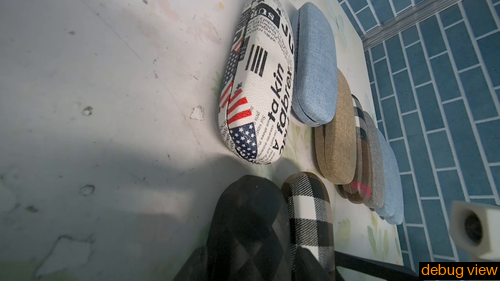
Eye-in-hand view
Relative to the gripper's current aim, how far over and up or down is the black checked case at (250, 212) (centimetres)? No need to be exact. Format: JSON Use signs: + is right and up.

{"right_cm": 0, "up_cm": 1}

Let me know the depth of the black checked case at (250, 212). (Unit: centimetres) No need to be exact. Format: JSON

{"result_cm": 10}

